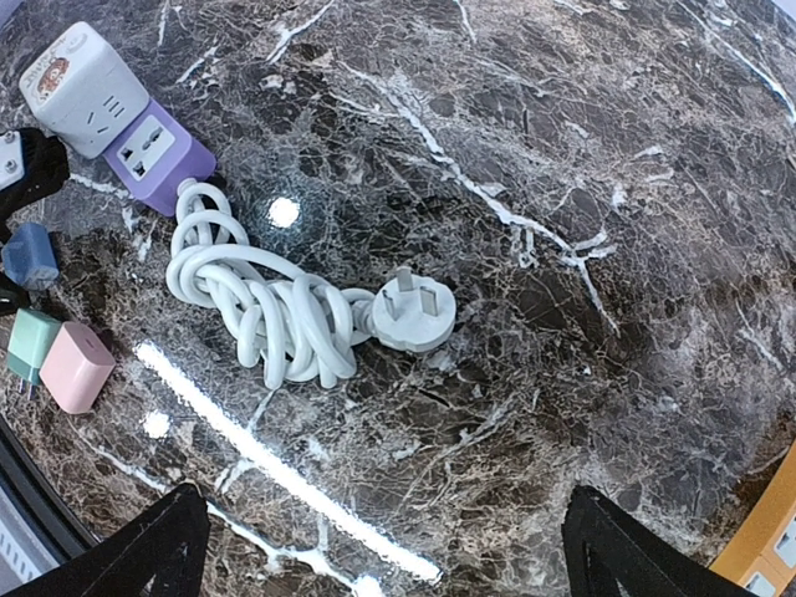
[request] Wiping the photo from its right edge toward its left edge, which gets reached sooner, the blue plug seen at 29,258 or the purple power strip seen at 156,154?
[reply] The purple power strip.
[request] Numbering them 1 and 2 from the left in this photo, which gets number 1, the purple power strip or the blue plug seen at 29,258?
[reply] The blue plug.
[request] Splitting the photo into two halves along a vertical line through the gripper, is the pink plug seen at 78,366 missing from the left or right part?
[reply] Right.
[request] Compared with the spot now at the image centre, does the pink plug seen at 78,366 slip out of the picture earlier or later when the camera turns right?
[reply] Earlier.
